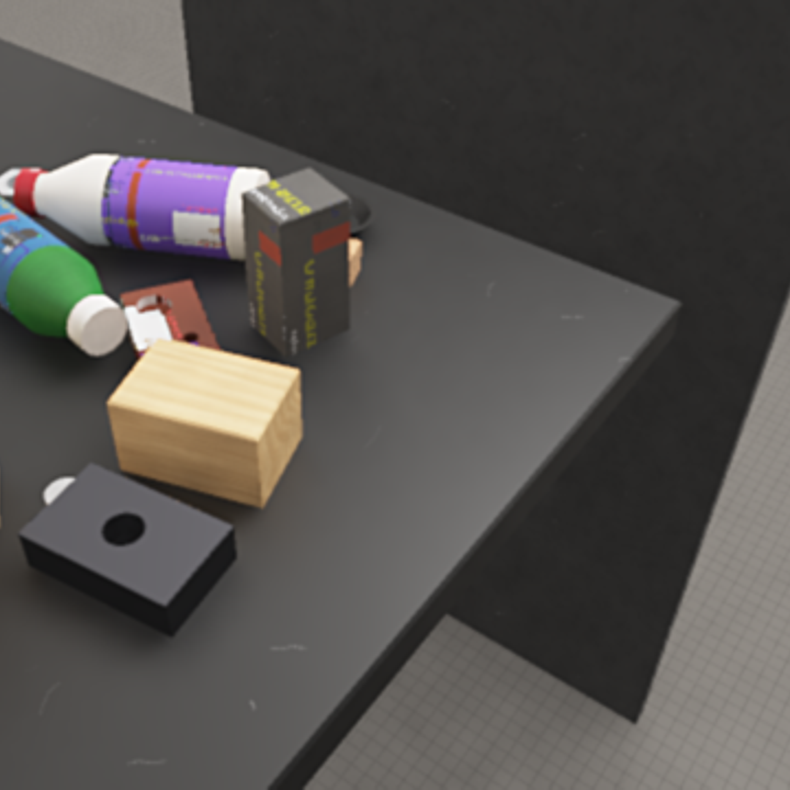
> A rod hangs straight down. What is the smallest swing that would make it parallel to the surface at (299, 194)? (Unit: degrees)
90
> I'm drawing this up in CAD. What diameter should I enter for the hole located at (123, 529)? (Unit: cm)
2.0
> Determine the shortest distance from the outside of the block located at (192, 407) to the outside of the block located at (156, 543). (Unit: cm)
1.8
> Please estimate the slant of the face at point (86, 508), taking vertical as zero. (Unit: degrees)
90
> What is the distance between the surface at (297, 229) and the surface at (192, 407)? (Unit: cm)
11.5
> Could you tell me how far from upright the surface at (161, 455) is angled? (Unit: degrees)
0
